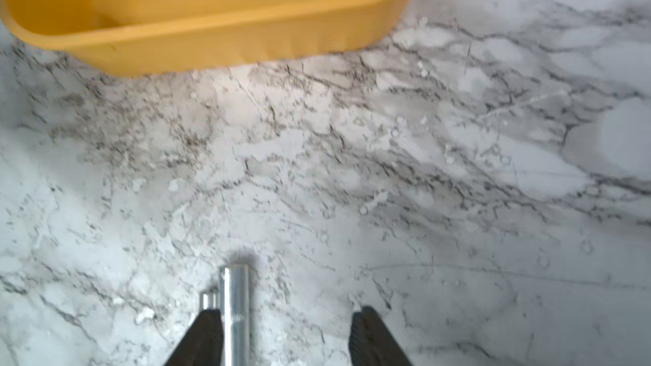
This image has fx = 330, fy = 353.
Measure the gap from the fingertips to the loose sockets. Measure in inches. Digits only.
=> 3
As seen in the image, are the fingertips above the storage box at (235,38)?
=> No
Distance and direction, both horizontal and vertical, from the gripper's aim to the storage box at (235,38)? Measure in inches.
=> left 1 and up 2
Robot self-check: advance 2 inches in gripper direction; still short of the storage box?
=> Yes
